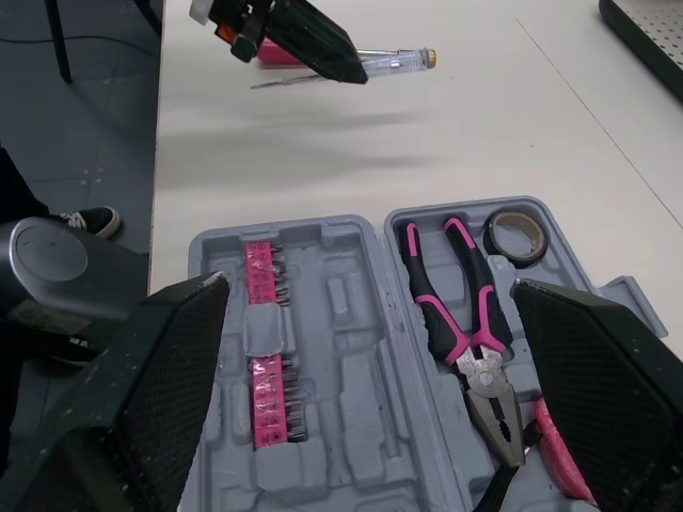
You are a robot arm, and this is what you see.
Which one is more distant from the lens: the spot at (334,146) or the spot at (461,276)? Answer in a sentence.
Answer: Of the spot at (334,146) and the spot at (461,276), the more remote from the camera is the spot at (334,146).
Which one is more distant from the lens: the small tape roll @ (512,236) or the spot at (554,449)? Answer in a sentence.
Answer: Of the small tape roll @ (512,236) and the spot at (554,449), the more remote from the camera is the small tape roll @ (512,236).
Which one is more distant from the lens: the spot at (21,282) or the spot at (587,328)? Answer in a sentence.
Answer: Of the spot at (21,282) and the spot at (587,328), the more remote from the camera is the spot at (21,282).
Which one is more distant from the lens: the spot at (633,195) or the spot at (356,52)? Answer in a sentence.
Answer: Of the spot at (633,195) and the spot at (356,52), the more remote from the camera is the spot at (633,195).
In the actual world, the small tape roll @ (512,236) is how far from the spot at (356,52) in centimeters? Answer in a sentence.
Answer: Measured in 3D, the distance from the small tape roll @ (512,236) to the spot at (356,52) is 16.8 cm.
